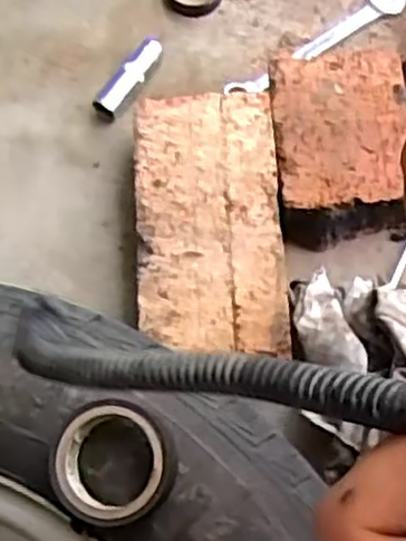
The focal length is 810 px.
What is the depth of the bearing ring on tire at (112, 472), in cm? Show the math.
Edges: (112, 399), (112, 528)
Actual span ≈ 6.2 cm
Span in the image = 528 - 399 = 129 px
Distance = focal length × actual span / span in the image = 810 × 6.2 / 129 = 38.9 cm
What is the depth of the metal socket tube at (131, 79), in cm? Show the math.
Edges: (159, 41), (99, 116)
Actual span ≈ 8.1 cm
Span in the image = √((159 - 99)² + (116 - 41)²) = 96 px
Distance = focal length × actual span / span in the image = 810 × 8.1 / 96 = 68.3 cm
